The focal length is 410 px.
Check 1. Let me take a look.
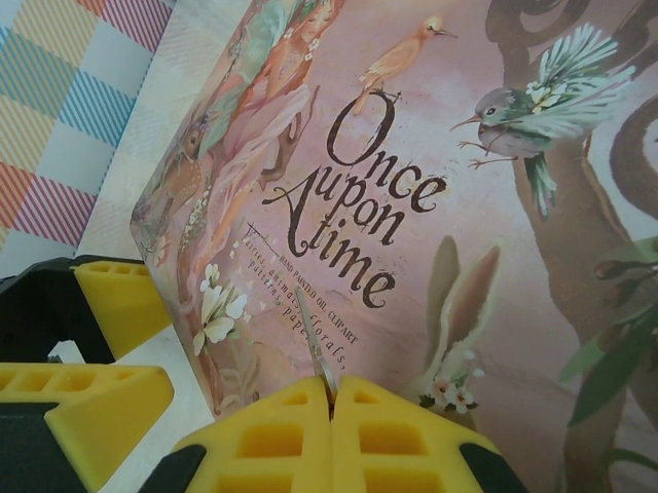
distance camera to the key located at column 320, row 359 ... 10.8cm
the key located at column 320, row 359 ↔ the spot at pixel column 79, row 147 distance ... 67.2cm
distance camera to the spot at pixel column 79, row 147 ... 62.8cm
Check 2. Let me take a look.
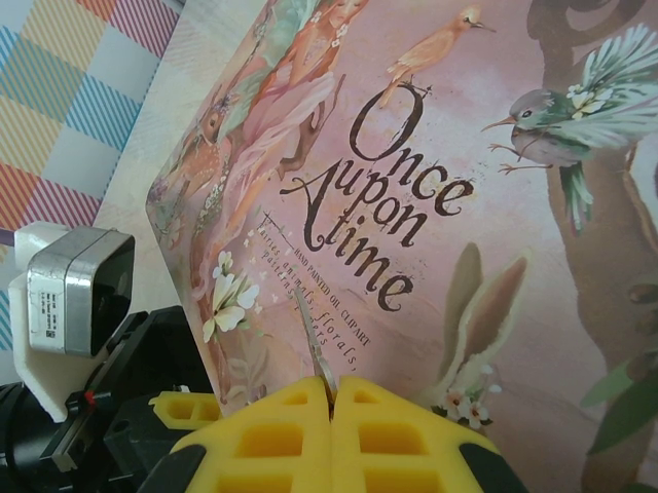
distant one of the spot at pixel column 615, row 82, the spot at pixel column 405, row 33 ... the spot at pixel column 405, row 33
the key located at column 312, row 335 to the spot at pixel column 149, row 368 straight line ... 11.8cm
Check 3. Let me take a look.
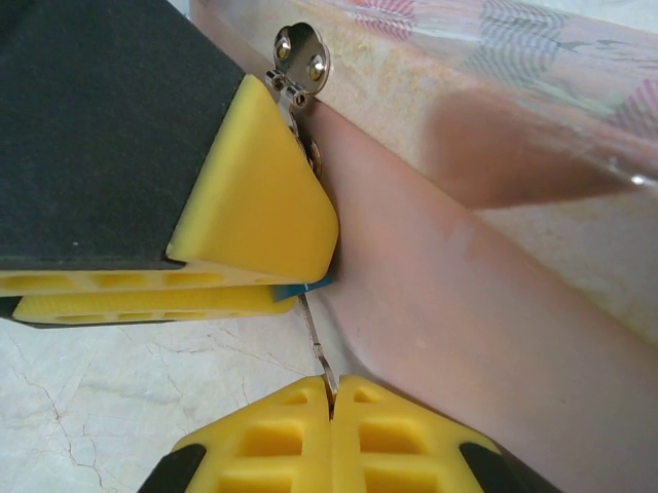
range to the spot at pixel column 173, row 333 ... 22.9cm
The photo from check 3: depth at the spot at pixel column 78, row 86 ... 5.3cm
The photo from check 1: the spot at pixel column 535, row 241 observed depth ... 8.3cm
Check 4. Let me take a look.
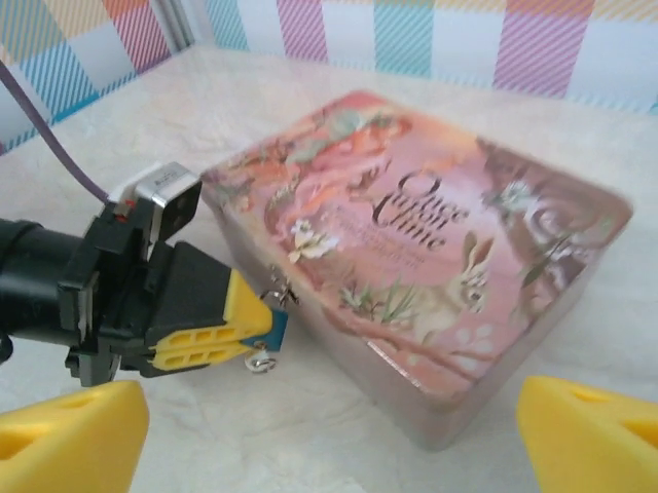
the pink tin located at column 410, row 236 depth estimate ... 24.1cm
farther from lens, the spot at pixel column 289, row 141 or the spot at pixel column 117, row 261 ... the spot at pixel column 289, row 141
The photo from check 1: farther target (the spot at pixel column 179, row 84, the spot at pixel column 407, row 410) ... the spot at pixel column 179, row 84
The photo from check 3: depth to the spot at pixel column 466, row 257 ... 6.0cm
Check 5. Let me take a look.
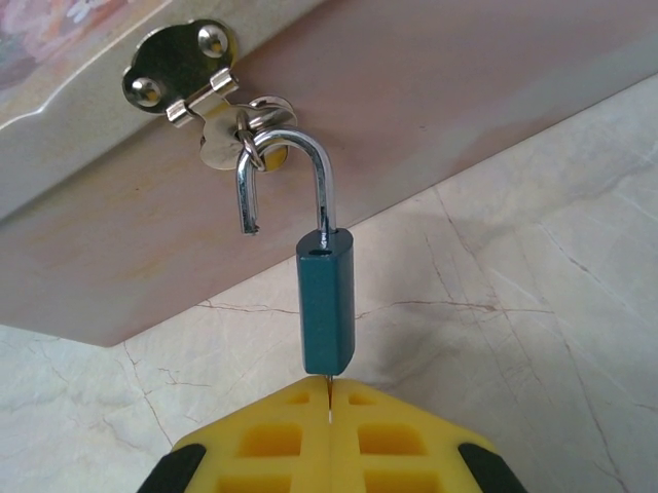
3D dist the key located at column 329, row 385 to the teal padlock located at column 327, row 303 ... 1.8cm
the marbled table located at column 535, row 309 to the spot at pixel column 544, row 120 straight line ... 5.5cm
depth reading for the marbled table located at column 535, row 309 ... 10.0cm
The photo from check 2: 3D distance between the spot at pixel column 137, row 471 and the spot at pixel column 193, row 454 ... 11.4cm
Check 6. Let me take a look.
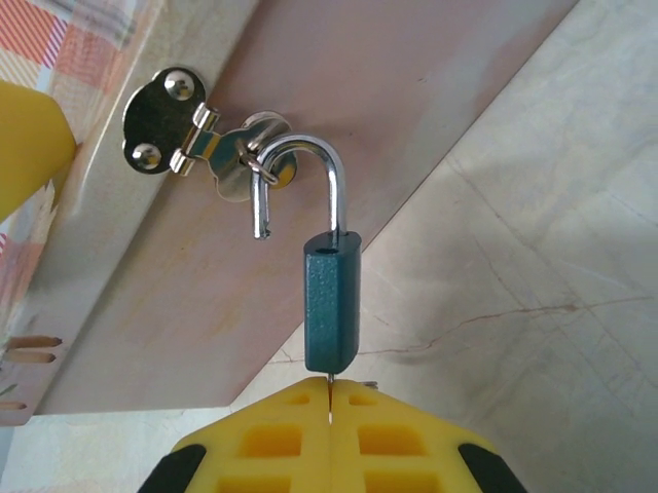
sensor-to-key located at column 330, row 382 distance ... 8.7cm
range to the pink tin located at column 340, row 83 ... 9.1cm
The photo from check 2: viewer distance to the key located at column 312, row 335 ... 11.8cm
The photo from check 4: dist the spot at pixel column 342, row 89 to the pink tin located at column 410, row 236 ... 38.0cm
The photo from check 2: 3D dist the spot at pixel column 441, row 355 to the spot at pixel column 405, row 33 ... 10.4cm
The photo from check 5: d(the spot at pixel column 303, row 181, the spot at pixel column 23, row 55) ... 7.0cm
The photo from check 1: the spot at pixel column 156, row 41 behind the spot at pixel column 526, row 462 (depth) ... 61.1cm
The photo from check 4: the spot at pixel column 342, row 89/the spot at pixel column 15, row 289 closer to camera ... the spot at pixel column 15, row 289
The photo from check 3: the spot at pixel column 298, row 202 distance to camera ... 7.6cm
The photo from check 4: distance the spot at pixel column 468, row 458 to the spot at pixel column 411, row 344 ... 9.6cm
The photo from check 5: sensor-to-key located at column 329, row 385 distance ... 8.6cm
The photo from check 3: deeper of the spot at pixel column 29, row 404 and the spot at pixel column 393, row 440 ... the spot at pixel column 29, row 404
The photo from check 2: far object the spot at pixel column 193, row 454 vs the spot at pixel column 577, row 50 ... the spot at pixel column 577, row 50
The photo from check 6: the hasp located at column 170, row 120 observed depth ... 7.8cm
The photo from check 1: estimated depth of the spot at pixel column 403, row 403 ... 7.7cm
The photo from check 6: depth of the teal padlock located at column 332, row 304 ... 8.0cm
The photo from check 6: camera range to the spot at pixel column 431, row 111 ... 10.7cm
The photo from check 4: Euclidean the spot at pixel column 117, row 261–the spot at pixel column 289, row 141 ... 18.2cm
